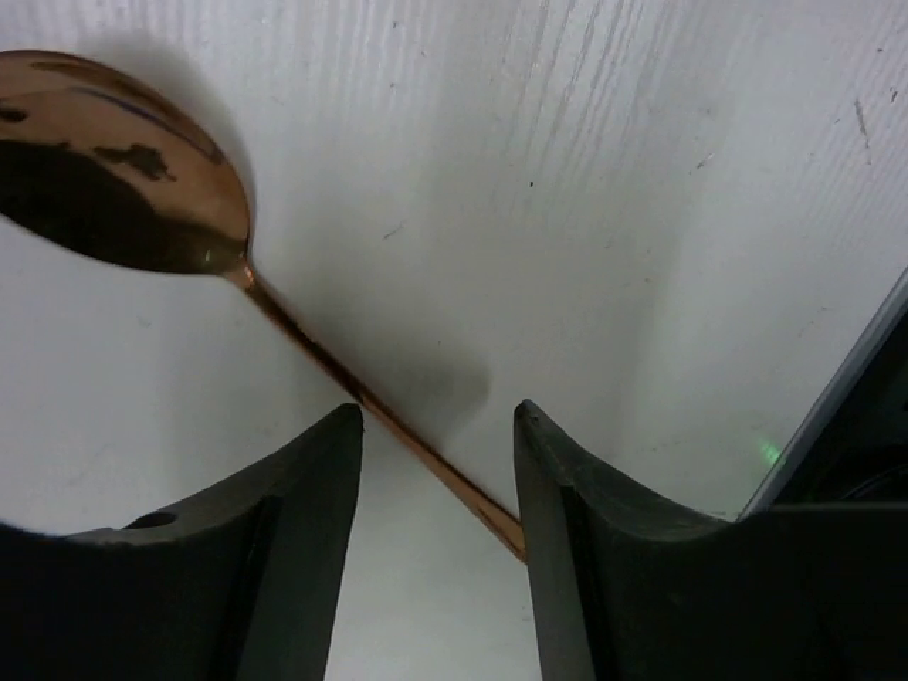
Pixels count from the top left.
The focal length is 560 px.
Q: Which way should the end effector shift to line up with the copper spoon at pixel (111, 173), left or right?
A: Left.
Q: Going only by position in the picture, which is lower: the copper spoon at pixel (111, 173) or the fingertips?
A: The fingertips.
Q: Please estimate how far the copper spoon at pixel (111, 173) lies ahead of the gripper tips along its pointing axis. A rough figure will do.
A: 0.01 m.
